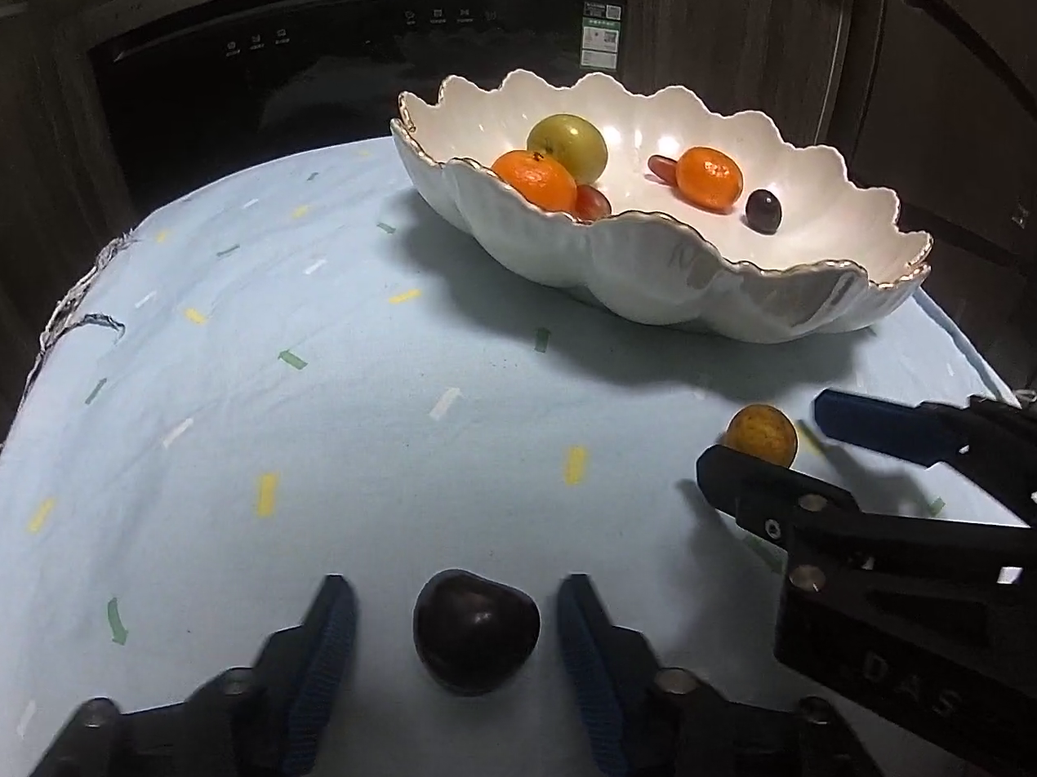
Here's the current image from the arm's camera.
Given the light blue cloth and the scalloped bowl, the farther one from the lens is the light blue cloth.
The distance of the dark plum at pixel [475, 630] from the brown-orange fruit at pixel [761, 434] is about 10.4 cm.
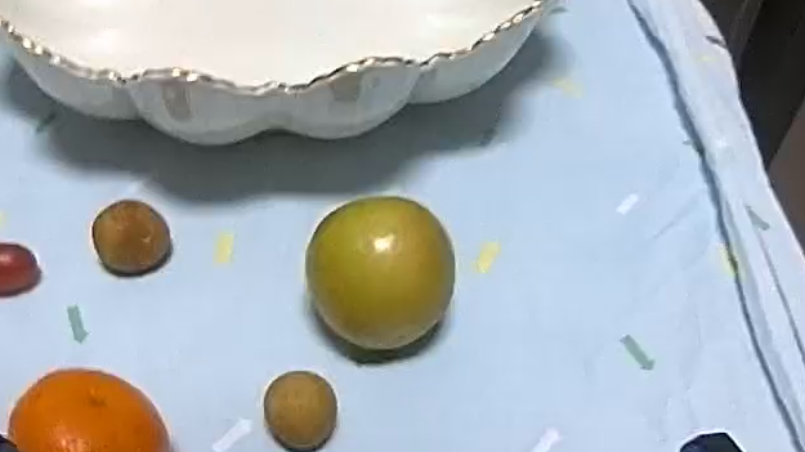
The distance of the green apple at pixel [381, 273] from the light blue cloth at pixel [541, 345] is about 6.6 cm.
